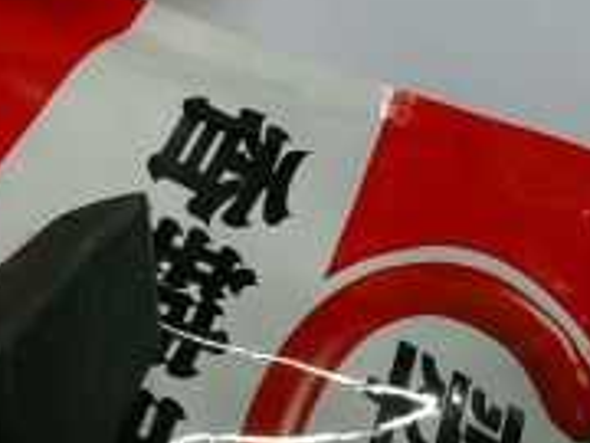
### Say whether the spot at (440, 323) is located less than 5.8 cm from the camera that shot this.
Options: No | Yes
No

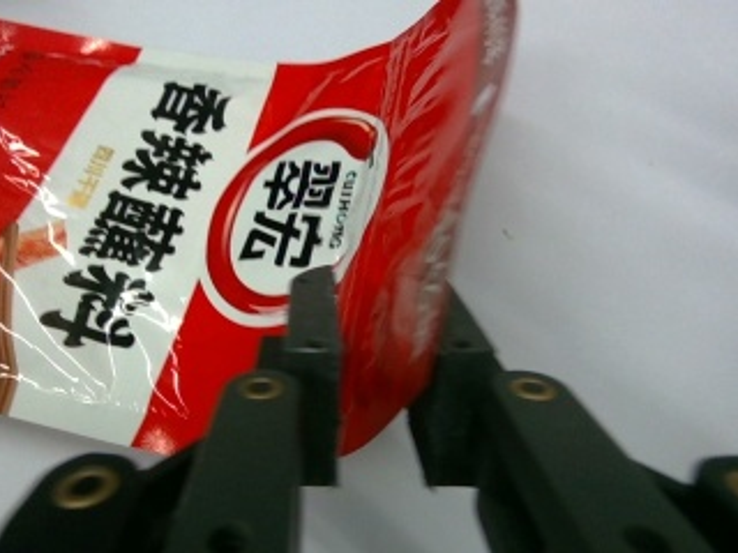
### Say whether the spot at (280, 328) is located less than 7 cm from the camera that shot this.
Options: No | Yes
No

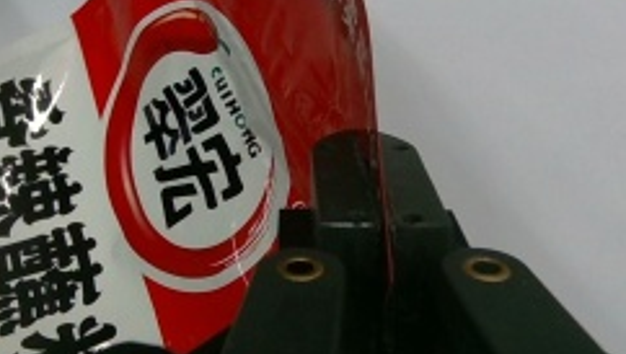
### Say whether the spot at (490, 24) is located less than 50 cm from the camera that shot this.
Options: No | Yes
Yes

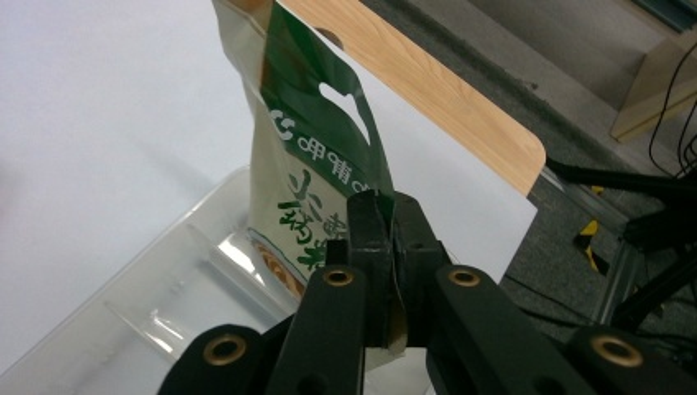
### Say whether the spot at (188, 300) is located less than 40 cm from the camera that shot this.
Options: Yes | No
Yes

